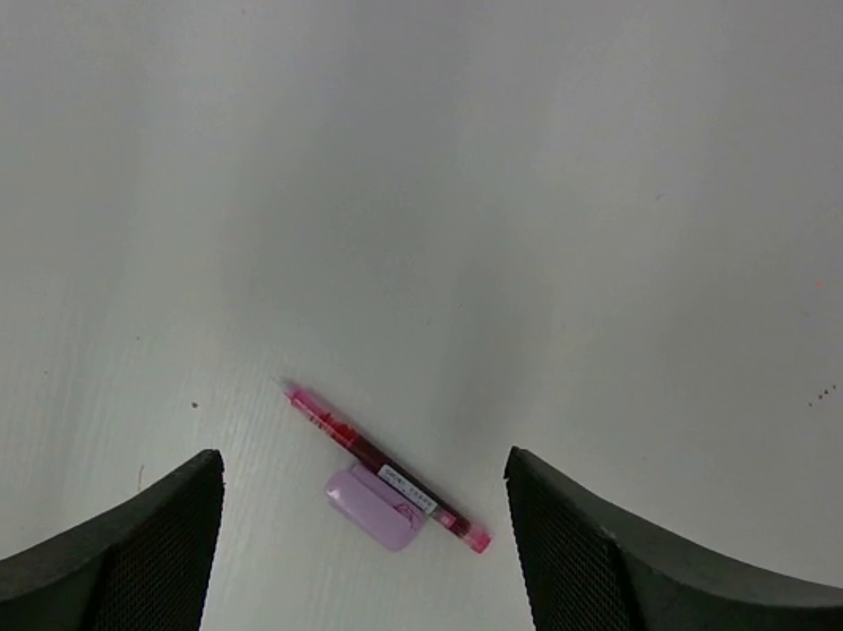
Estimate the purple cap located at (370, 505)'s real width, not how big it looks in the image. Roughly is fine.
~2cm.
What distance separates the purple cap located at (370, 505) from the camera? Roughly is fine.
~27cm.
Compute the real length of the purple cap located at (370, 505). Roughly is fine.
~4cm.
